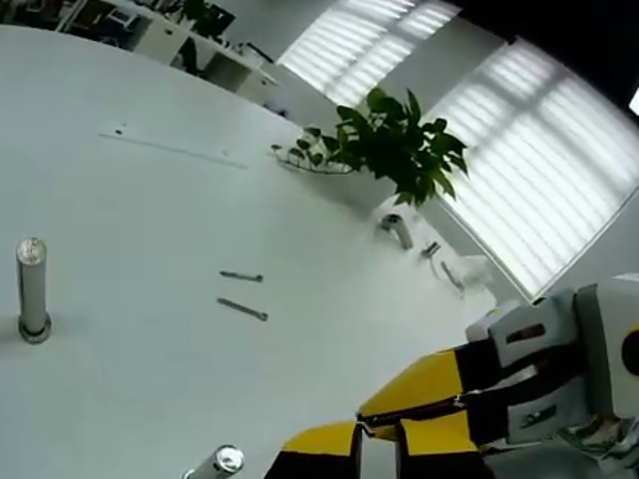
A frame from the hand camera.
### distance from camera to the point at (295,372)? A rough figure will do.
10 in

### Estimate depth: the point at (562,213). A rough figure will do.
71 in

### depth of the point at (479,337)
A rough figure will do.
5 in

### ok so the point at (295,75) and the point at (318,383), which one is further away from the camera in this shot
the point at (295,75)

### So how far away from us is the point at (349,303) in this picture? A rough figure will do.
16 in

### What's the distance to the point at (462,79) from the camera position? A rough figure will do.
92 in

